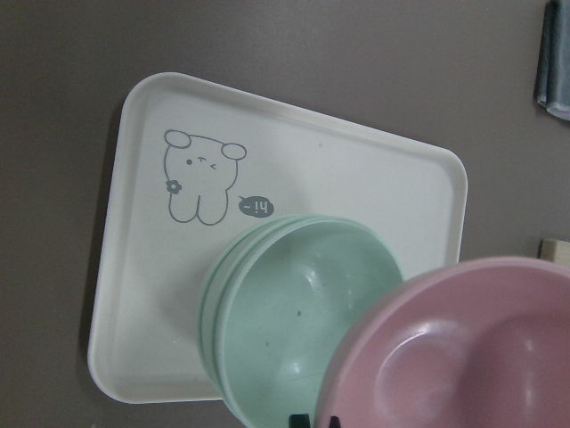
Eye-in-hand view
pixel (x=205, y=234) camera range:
0.30 m.
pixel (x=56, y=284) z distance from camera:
0.26 m.
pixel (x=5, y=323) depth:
0.25 m.
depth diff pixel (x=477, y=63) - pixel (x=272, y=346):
0.12 m.
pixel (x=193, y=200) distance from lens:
0.30 m.
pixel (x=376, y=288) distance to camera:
0.29 m.
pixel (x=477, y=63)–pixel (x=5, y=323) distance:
0.45 m.
